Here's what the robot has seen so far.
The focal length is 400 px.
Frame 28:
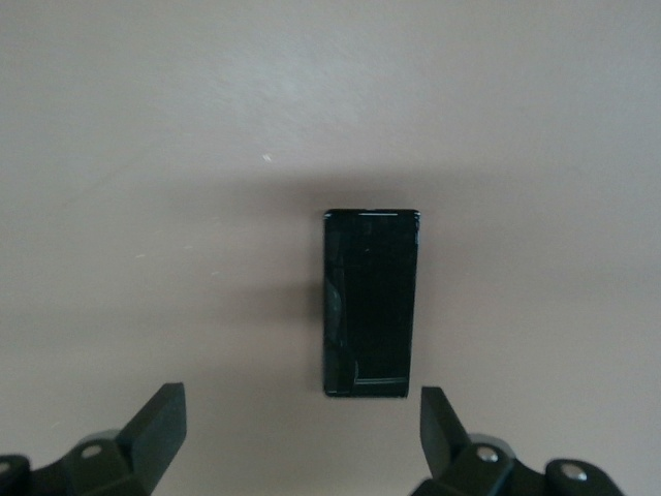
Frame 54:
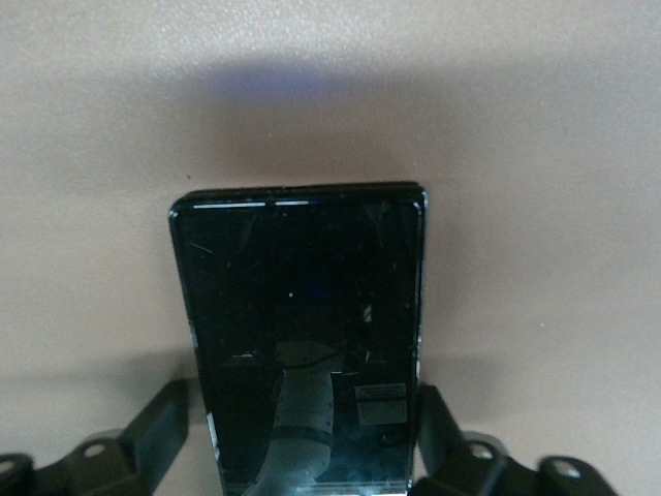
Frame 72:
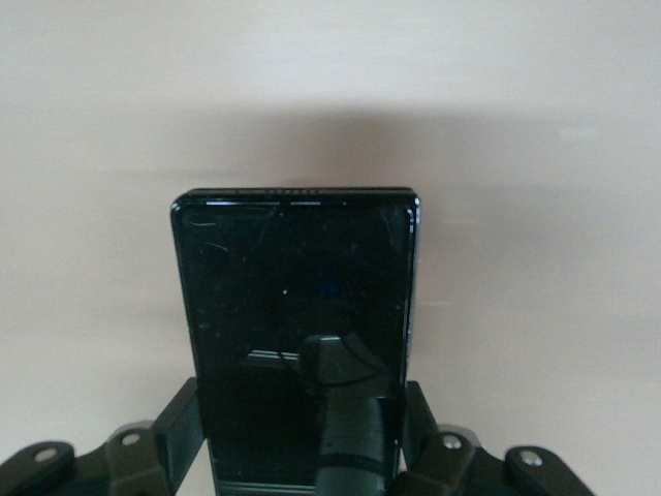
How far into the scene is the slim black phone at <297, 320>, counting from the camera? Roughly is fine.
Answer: About 13 centimetres
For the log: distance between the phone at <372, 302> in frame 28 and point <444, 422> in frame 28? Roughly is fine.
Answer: About 18 centimetres
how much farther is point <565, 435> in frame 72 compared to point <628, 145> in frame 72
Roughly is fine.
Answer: About 6 centimetres
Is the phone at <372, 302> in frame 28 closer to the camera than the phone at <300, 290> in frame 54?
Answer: No
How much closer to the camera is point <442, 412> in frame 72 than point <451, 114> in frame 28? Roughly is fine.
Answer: 6 centimetres
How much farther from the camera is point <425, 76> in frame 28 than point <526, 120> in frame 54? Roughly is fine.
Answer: 17 centimetres
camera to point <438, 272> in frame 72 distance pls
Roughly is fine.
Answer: About 19 centimetres
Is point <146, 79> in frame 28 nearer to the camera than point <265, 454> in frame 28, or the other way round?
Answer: Point <146, 79> in frame 28
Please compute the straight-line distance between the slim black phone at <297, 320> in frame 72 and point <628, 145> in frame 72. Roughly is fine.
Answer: About 16 centimetres
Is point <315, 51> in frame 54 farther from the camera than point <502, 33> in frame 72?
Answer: No
